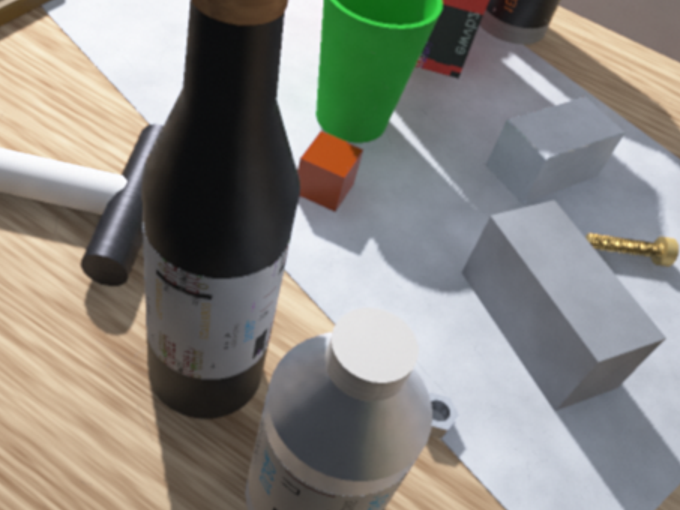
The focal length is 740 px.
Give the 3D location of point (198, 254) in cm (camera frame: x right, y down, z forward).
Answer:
(-5.2, 0.0, 26.7)

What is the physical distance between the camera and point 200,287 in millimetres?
281

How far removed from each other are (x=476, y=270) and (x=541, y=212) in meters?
0.049

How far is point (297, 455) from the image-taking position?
260 millimetres

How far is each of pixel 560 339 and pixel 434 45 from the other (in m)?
0.277

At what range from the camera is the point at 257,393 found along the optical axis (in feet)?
1.240

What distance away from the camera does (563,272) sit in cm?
40.2

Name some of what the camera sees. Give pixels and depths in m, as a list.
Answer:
- bottle (338, 435): 0.254 m
- hammer (12, 179): 0.414 m
- block (327, 170): 0.450 m
- cup (370, 50): 0.452 m

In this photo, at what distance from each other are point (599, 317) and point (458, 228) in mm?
122

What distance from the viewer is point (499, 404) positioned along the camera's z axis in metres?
0.401

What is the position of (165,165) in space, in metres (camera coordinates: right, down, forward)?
(-0.061, -0.031, 0.254)

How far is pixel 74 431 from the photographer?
34.5cm

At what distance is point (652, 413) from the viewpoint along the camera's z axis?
1.368ft

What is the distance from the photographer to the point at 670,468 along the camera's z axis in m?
0.396
